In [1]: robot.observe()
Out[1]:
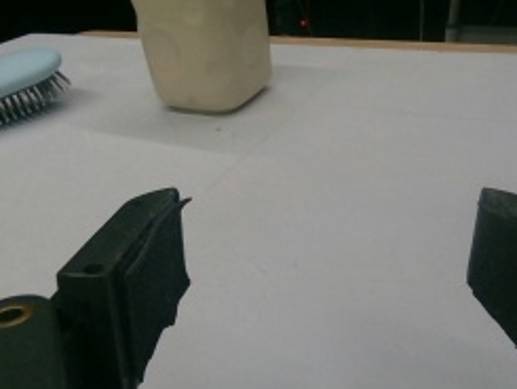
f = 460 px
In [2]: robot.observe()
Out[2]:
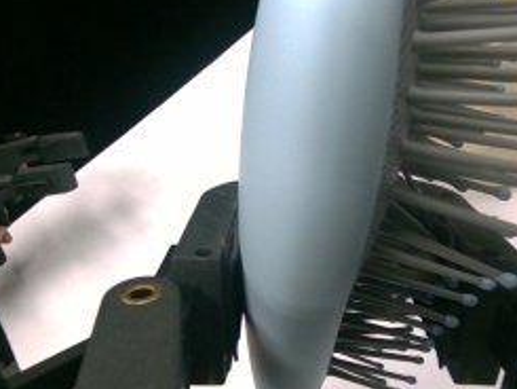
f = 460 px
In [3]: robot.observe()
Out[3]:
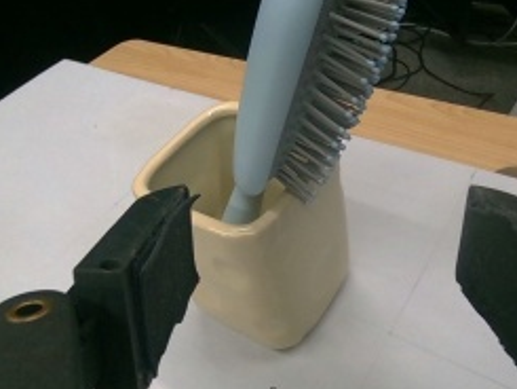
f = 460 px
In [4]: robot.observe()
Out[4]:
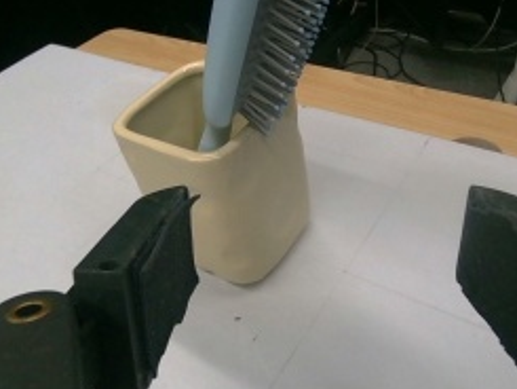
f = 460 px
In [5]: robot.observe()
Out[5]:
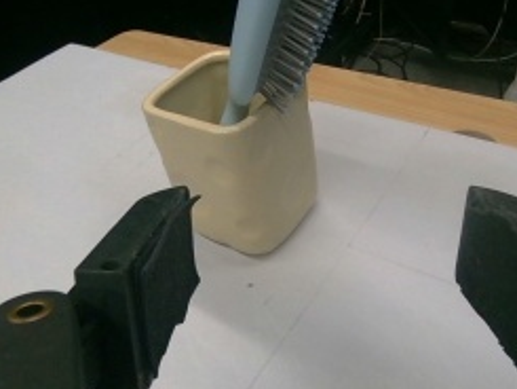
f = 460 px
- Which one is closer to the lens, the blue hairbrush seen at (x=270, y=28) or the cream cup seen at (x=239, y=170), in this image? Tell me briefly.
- The blue hairbrush, I think.
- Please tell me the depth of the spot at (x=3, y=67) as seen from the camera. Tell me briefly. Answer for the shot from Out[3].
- Depth: 118.2 centimeters.
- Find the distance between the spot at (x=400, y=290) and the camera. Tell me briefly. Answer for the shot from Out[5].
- Roughly 27.4 centimeters from the viewpoint.
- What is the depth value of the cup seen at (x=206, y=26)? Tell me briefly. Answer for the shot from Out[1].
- I'd say 31.9 centimeters.
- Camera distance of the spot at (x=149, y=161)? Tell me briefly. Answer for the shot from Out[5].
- Somewhere near 42.1 centimeters.
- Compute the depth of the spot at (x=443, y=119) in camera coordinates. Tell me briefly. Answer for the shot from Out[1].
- Close to 30.7 centimeters.
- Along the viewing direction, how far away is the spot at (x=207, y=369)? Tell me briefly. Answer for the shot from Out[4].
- Its depth is about 25.3 centimeters.
